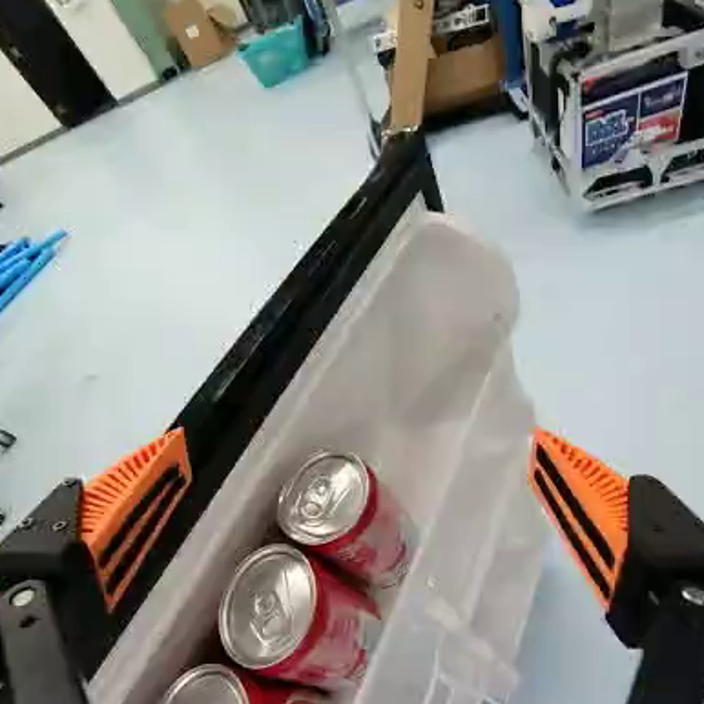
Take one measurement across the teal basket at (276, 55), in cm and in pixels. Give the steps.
Actual size ≈ 49.7 cm
Opposite edges: (250, 69), (304, 42)
Size in pixels = sqrt((304 - 250)^2 + (69 - 42)^2) = 60 px
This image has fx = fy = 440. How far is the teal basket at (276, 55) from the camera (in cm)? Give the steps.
Distance = focal length * actual size / size in pixels = 440 * 49.7 / 60 = 364.5 cm
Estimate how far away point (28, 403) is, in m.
1.830
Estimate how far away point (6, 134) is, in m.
6.049
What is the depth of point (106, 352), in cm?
188.0
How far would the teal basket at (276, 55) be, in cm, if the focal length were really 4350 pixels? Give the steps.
Distance = focal length * actual size / size in pixels = 4350 * 49.7 / 60 = 3603.2 cm
